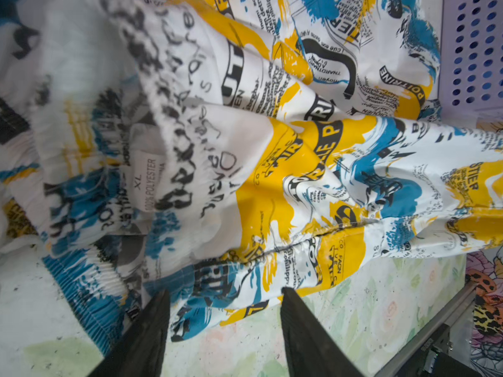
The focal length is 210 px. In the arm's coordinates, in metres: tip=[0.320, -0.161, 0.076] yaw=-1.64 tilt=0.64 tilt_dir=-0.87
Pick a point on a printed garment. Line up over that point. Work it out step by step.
Printed garment: pixel (222, 110)
Going straight down, the gripper lands at: (211, 288)
Gap right in the image ≈ 0.001 m
Gap up in the image ≈ 0.081 m
Image right, in the arm's axes = (cos(yaw), sin(yaw)) = (cos(-1.64), sin(-1.64)) = (-0.069, -0.998)
Image up, in the arm's axes = (-sin(yaw), cos(yaw)) = (0.998, -0.069)
Move = gap right * image right + gap up * image up = 0.001 * (-0.069, -0.998) + 0.081 * (0.998, -0.069) = (0.081, -0.007) m
New position = tip + move = (0.320, -0.161) + (0.081, -0.007) = (0.401, -0.168) m
Length of the move = sqrt(0.081^2 + (-0.007)^2) = 0.081 m
Already lined up (within 0.02 m)? 0.081 >= 0.02, so no
